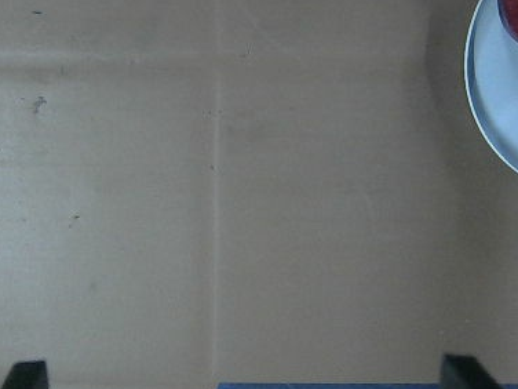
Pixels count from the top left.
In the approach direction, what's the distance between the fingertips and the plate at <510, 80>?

26 centimetres.

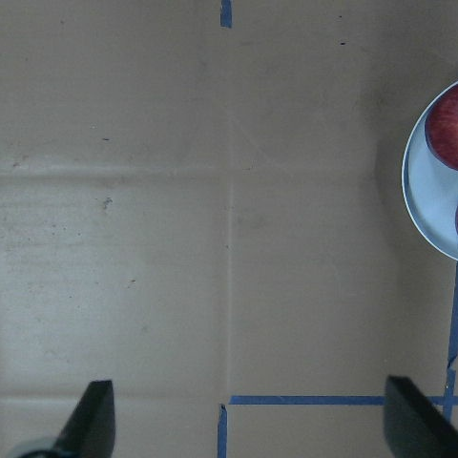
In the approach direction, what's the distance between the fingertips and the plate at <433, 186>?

26 centimetres.

